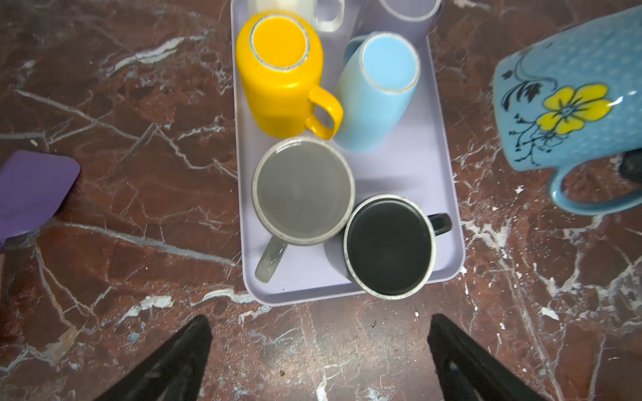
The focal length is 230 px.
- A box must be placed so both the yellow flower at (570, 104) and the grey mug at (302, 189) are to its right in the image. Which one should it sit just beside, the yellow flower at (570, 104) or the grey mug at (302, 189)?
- the grey mug
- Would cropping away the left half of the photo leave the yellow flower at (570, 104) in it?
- yes
